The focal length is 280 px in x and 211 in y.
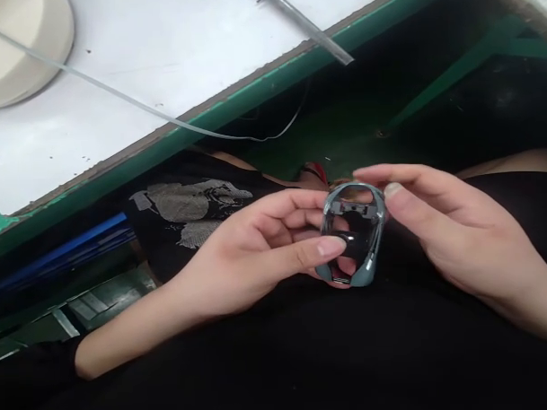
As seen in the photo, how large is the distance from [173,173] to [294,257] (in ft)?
1.135

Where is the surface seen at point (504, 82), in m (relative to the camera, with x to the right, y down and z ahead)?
(0.804, -0.561, 0.879)

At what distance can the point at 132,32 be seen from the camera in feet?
0.871

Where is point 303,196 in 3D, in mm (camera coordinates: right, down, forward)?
(24, -9, 223)

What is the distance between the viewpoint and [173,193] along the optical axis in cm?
45.3

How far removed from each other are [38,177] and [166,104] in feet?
0.548

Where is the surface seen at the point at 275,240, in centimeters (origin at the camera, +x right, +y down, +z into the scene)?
(0.3, 3.9, 24.4)

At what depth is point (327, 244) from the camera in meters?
0.196

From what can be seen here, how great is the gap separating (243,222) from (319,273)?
78 mm

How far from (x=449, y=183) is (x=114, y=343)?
30.6 centimetres

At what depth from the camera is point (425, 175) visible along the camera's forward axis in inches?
7.96

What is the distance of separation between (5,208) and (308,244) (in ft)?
1.062

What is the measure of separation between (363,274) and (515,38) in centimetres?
39.4

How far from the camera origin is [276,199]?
22.3cm

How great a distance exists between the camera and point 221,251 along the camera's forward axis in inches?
8.18

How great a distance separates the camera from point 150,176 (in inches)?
18.60

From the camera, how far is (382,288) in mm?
233

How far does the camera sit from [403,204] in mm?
182
